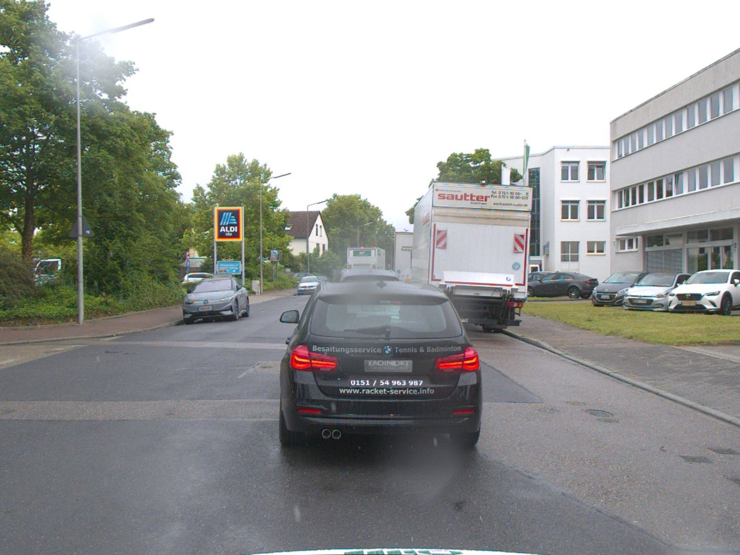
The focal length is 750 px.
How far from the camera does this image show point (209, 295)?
26068 millimetres

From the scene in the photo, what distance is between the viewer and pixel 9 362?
13.3 m

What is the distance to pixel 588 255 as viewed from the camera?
71.5 metres

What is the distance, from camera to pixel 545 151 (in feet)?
243

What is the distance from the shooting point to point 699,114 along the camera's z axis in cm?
4572

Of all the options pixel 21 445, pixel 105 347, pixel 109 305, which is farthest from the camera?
pixel 109 305

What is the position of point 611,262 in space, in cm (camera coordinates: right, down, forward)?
(1866, -113, 5782)

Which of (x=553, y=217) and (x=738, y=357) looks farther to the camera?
(x=553, y=217)

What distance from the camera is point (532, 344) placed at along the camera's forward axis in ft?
57.4

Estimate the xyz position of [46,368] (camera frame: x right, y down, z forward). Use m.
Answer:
(-5.32, 1.44, 12.26)

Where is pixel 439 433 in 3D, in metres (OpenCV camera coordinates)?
(0.53, 1.15, 5.78)

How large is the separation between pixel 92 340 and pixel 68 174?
7.11 meters

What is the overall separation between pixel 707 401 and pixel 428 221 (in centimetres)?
1032

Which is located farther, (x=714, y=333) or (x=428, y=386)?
(x=714, y=333)

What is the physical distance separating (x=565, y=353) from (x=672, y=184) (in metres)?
36.2

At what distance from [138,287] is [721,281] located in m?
21.2

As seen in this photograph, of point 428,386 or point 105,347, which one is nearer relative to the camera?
point 428,386

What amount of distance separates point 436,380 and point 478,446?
59 cm

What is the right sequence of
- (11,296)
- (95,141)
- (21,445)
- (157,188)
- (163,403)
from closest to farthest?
(21,445)
(163,403)
(11,296)
(95,141)
(157,188)

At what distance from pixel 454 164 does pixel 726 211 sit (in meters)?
42.1

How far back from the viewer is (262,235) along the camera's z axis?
66141 millimetres

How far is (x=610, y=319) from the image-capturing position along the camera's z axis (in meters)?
22.0

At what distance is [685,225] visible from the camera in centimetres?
4227
